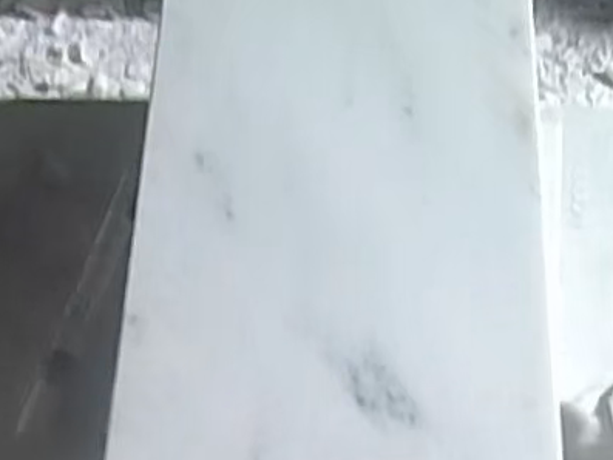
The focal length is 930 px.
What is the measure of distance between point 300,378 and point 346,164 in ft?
0.276

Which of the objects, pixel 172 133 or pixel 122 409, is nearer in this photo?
pixel 122 409

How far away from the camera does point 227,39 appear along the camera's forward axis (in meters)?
0.377

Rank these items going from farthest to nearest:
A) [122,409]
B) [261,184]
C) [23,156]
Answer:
[23,156], [261,184], [122,409]

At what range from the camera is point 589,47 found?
531 mm

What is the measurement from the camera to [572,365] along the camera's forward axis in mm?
435

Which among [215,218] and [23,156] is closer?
[215,218]

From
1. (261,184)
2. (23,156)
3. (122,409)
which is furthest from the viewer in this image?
(23,156)

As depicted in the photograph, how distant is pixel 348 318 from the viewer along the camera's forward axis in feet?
1.068

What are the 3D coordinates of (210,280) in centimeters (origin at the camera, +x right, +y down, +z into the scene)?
(-3.4, 1.8, 33.6)

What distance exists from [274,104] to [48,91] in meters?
0.218

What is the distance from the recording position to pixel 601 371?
1.416ft

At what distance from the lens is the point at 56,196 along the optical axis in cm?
48.7

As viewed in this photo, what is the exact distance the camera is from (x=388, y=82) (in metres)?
0.366

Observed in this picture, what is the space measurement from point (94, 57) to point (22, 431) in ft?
0.734

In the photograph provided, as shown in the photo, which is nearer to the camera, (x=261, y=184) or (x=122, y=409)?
(x=122, y=409)

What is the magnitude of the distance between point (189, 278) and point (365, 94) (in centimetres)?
9.9

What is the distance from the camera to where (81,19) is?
21.88 inches

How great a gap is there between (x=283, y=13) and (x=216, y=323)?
13.4cm

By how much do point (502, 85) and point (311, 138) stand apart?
78 mm

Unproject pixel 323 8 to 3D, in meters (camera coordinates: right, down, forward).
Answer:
(0.007, -0.090, 0.383)

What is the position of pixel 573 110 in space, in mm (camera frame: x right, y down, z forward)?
(147, -66, 510)

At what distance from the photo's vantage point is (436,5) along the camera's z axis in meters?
0.382
